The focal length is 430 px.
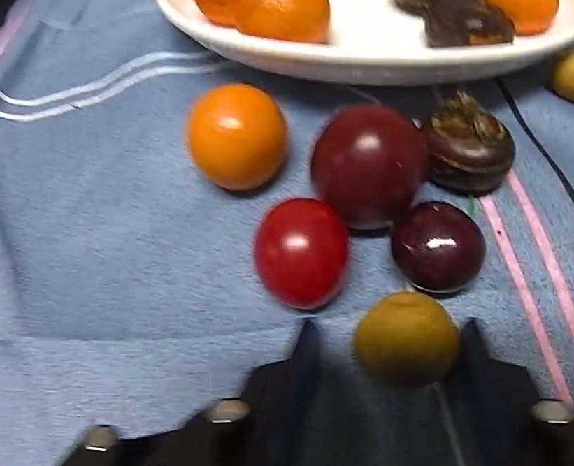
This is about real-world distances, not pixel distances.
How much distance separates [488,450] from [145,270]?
0.12m

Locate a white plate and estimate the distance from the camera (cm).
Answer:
[568, 7], 17.3 cm

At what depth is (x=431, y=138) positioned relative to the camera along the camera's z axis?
5.60 inches

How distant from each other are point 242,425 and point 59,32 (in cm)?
30.6

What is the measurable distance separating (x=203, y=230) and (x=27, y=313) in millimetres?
81

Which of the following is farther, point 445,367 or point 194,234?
point 194,234

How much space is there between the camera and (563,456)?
0.180 ft

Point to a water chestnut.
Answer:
(468, 143)

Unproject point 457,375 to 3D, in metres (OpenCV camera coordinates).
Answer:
(0.049, 0.043, 0.114)

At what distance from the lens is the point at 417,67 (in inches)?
5.54

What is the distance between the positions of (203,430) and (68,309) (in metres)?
0.10

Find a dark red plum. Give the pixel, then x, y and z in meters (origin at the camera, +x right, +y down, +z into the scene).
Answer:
(368, 165), at (0.024, -0.020, 0.124)

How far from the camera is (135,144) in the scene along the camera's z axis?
18.6 centimetres

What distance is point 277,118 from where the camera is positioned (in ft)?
0.48

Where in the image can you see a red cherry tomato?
[300, 253]

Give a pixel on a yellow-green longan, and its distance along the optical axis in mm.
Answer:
[405,338], 102 mm

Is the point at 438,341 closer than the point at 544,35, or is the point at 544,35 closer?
the point at 438,341

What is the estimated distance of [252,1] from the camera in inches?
6.42

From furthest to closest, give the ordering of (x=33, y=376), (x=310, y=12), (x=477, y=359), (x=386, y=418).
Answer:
(x=310, y=12) > (x=33, y=376) > (x=386, y=418) > (x=477, y=359)

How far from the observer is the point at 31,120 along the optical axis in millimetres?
211

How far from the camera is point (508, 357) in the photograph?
0.379 feet

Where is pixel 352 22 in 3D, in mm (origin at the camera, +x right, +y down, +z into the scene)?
(30, -111, 206)
